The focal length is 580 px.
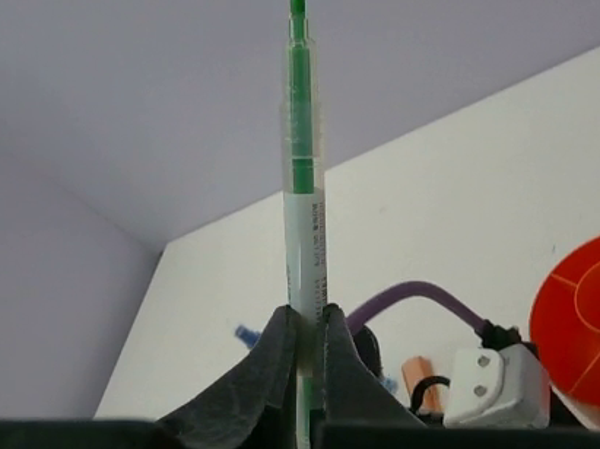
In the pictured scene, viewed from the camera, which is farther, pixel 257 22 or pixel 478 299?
pixel 257 22

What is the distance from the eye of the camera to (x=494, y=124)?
0.747m

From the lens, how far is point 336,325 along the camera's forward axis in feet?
0.418

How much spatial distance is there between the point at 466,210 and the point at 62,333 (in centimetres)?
76.7

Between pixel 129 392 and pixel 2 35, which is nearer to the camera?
pixel 2 35

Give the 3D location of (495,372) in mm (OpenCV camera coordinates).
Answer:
(98, 74, 278)

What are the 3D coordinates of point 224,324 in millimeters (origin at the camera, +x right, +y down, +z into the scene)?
(-117, 156, 894)

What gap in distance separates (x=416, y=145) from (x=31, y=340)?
0.736 m

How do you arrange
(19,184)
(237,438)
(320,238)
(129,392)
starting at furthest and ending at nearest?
1. (19,184)
2. (129,392)
3. (320,238)
4. (237,438)

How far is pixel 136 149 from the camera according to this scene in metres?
1.019

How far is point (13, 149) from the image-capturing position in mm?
1085

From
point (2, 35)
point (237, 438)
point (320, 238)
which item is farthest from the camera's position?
point (2, 35)

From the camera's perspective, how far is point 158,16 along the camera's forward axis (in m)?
0.802

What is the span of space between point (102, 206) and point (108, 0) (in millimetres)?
479

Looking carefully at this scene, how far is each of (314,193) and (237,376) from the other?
2.04 inches

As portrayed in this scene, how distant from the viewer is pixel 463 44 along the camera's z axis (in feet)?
2.431

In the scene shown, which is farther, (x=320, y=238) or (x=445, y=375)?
(x=445, y=375)

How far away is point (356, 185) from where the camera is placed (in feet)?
2.875

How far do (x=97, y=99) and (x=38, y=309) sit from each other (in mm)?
392

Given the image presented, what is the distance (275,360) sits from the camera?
0.103 m

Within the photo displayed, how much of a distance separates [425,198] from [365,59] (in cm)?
20.9

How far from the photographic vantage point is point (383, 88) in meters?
0.817

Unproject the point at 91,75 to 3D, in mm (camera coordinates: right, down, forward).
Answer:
(-320, -230, 908)
